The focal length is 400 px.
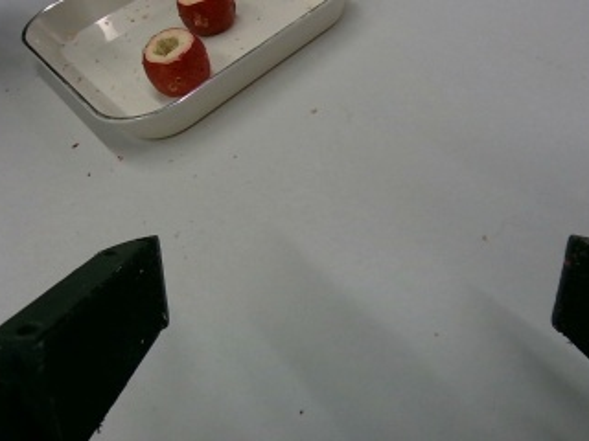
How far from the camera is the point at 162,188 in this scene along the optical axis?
170mm

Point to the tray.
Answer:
[236, 56]

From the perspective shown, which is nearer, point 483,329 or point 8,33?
point 483,329

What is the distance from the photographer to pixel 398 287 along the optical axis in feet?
0.404

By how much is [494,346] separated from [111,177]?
0.163 metres

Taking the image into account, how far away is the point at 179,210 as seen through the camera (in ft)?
0.527

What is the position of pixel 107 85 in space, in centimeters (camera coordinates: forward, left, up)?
(21.6, 9.8, 7.1)

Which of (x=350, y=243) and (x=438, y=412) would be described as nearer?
(x=438, y=412)

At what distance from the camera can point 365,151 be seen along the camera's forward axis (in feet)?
0.516

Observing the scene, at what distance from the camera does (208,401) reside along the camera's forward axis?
0.117 meters

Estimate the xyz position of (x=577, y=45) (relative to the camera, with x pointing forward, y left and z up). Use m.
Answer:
(0.166, -0.124, 0.077)

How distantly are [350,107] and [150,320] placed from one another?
0.126m

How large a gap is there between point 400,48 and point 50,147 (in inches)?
6.93

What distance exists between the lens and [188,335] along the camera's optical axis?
0.130 metres

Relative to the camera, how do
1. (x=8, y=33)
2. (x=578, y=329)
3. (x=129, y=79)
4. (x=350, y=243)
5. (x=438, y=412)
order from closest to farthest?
1. (x=578, y=329)
2. (x=438, y=412)
3. (x=350, y=243)
4. (x=129, y=79)
5. (x=8, y=33)

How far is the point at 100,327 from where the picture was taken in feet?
0.223

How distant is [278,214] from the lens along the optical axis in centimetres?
15.0

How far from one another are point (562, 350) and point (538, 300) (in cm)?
1.5
